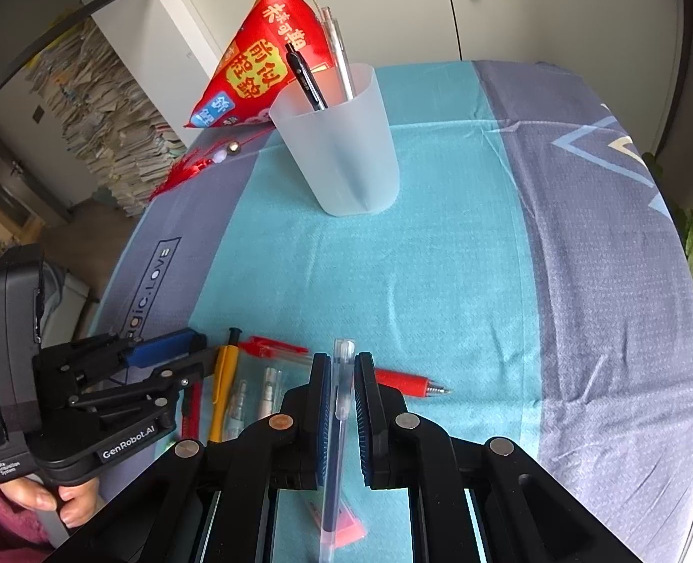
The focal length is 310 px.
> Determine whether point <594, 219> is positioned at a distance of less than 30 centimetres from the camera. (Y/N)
Y
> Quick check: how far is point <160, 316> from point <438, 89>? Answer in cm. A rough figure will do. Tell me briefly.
Straight-line distance, point <160, 316> to point <438, 89>: 38 centimetres.
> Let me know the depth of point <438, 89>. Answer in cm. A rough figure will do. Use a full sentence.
In camera coordinates, point <438, 89> has a depth of 29 centimetres.
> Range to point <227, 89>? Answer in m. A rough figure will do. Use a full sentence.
Point <227, 89> has a depth from the camera of 0.27 metres.
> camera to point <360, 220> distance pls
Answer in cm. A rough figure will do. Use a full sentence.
From where the picture was taken, point <360, 220> is about 23 centimetres away.
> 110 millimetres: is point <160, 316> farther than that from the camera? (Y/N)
Y
